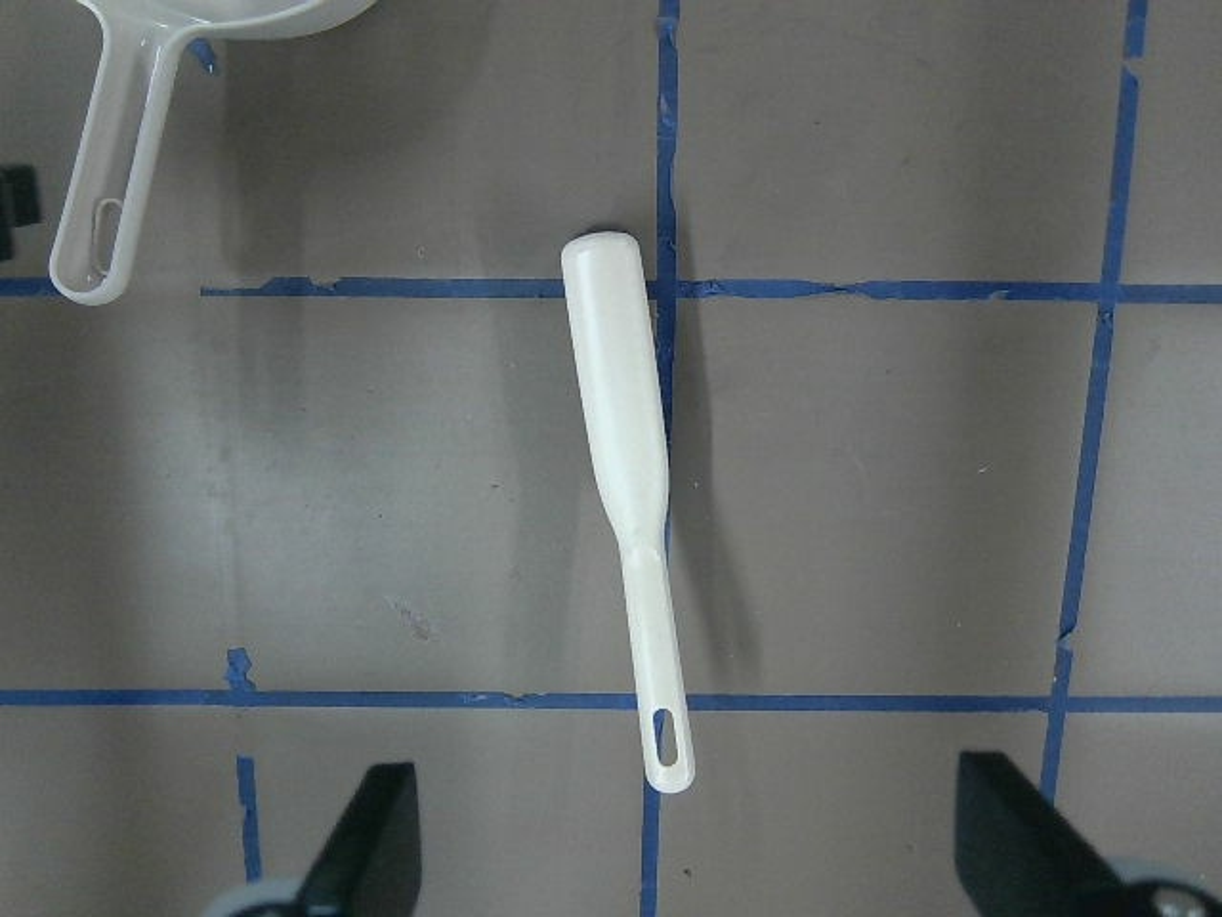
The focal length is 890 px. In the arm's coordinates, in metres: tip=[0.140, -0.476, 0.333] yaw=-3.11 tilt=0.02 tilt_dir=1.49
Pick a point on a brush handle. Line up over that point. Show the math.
Brush handle: at (604, 277)
Going straight down, the gripper lands at: (641, 495)
Error right in the picture ≈ -0.017 m
Error up in the picture ≈ 0.109 m
Picture right, in the arm's axes = (cos(yaw), sin(yaw)) = (cos(-3.11), sin(-3.11)) = (-1.000, -0.032)
Picture up, in the arm's axes = (-sin(yaw), cos(yaw)) = (0.032, -1.000)
Move = error right × picture right + error up × picture up = -0.017 × (-1.000, -0.032) + 0.109 × (0.032, -1.000) = (0.020, -0.108) m
Goal = tip + move = (0.140, -0.476) + (0.020, -0.108) = (0.160, -0.584) m
Distance to move = √(0.020² + (-0.108)²) = 0.110 m
Lined up before the move (within 0.02 m)? 0.110 ≥ 0.02, so no
